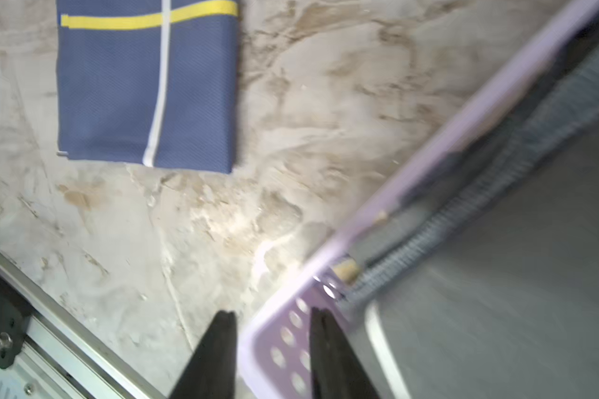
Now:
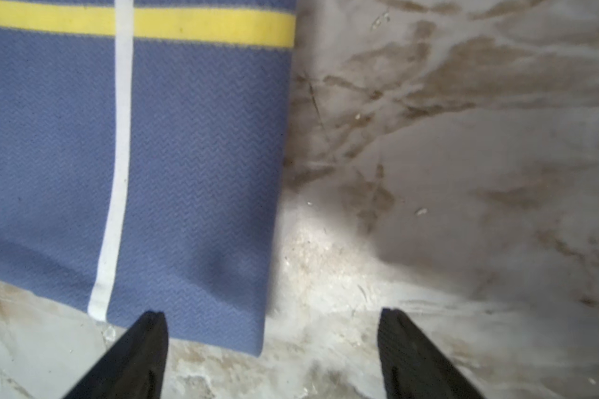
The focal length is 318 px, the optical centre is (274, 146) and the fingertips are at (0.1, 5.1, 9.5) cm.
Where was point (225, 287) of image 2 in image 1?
[213, 132]
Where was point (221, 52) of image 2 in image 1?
[207, 20]
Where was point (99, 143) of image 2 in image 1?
[151, 78]
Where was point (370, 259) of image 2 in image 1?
[283, 118]
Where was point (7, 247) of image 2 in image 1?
[102, 142]
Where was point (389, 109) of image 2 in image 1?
[282, 40]
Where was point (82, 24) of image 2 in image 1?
[146, 23]
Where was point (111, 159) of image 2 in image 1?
[158, 80]
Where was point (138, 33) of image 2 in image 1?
[172, 21]
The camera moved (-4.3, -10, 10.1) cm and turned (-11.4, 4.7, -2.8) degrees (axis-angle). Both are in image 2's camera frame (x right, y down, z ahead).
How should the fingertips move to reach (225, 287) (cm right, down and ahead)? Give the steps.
Match in image 1: (213, 132)
Lens distortion: small
Without the rotation = (213, 132) rotated by (11.4, -4.7, 2.8) degrees = (185, 62)
Parallax in y = 62 - 287 = -225 px
Pixels from centre = 62 - 146 = -84 px
Depth = (focal length * move down - pixels from centre * move ahead) / parallax = (318 * (-10) - (-84) * 10.1) / (-225) = (-3180 - (-848.4)) / (-225) = -2331.6 / (-225) = 10.4 cm
Right of the camera: about -1.6 cm
Down from the camera: about 4.3 cm
Offset = (right, down, depth) - fingertips = (-1.6, 4.3, 10.4) - (0.1, 5.1, 9.5) = (-1.7, -0.8, 0.9) cm
Between the fingers? maybe
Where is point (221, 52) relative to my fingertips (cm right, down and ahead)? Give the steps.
Match in image 1: (207, 20)
Lens distortion: small, but non-square pixels can throw off triangulation
Estimated depth: about 9.4 cm
Right of the camera: about -1.6 cm
Down from the camera: about -2.6 cm
Offset = (right, down, depth) - fingertips = (-1.6, -2.6, 9.4) - (0.1, 5.1, 9.5) = (-1.7, -7.7, -0.1) cm
Between the fingers? no
